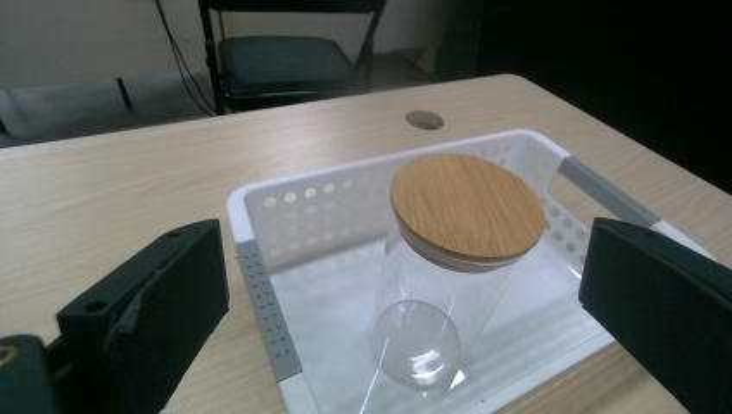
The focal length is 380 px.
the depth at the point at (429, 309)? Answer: The camera is 17.2 cm from the point at (429, 309).
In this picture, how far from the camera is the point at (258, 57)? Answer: I'd estimate 112.3 cm.
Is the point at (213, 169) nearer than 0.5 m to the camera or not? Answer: yes
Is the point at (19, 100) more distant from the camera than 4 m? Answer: no
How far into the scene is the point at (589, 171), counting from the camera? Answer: Close to 28.9 cm.
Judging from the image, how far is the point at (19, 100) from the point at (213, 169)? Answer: 186.2 cm
